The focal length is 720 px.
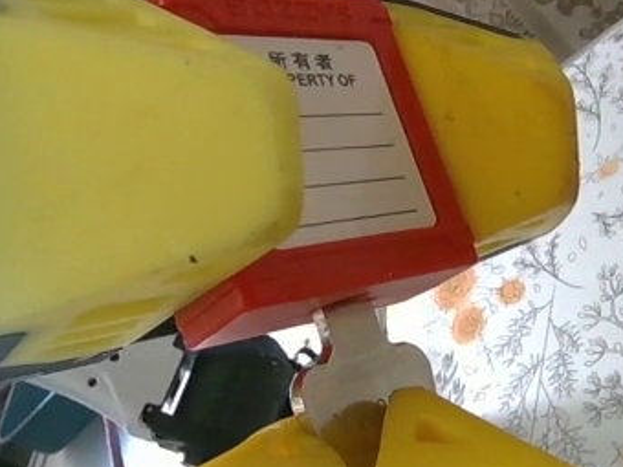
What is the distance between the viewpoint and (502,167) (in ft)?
0.311

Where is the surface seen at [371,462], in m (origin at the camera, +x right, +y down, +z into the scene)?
(0.006, 0.024, 0.078)

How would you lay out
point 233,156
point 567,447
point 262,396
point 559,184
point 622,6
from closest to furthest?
1. point 233,156
2. point 559,184
3. point 567,447
4. point 262,396
5. point 622,6

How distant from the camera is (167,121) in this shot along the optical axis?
6.3 centimetres

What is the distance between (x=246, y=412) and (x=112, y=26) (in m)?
0.387

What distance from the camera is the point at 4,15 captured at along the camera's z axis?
2.63 inches

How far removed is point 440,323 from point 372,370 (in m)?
0.441

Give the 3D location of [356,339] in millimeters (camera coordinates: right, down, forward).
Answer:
(6, 13, 92)

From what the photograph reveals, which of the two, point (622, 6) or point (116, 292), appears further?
point (622, 6)

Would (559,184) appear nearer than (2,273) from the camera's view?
No

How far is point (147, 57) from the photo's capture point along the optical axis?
0.063 m

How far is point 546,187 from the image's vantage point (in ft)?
0.301

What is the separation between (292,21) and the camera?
3.64 inches

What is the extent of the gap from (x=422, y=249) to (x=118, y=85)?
0.146 ft

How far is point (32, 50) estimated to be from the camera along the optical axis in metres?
0.066

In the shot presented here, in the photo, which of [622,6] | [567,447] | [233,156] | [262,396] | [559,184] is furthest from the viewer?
[622,6]

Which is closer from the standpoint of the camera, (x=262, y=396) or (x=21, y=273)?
(x=21, y=273)

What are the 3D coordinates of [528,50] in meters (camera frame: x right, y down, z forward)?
(0.032, -0.027, 0.103)

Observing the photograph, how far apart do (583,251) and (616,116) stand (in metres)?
0.111

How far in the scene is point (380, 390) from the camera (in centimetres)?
9.1

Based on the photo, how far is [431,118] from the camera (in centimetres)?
9.9

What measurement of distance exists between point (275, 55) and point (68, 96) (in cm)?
3.1
